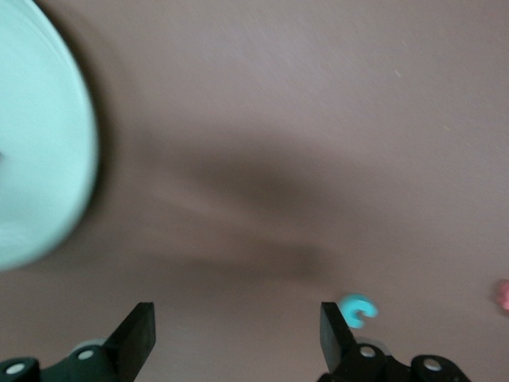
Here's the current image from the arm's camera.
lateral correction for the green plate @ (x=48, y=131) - left
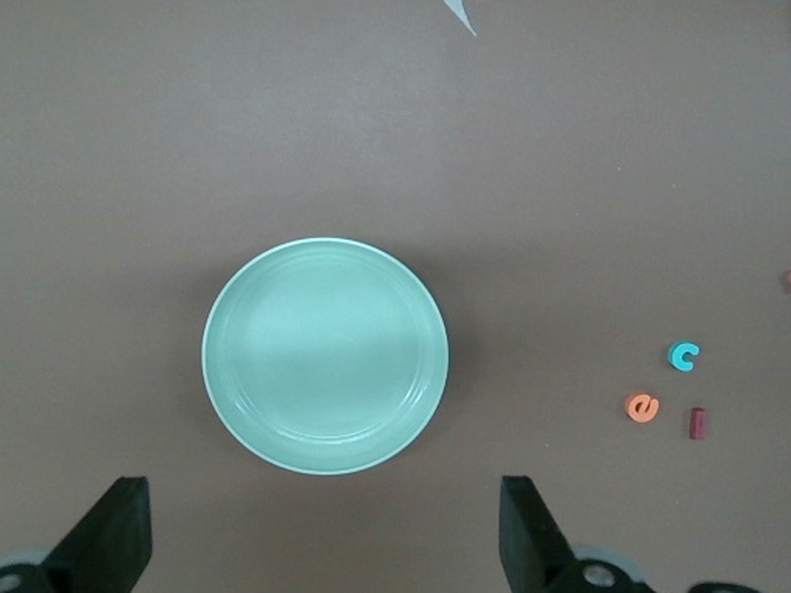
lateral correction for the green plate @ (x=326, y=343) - left
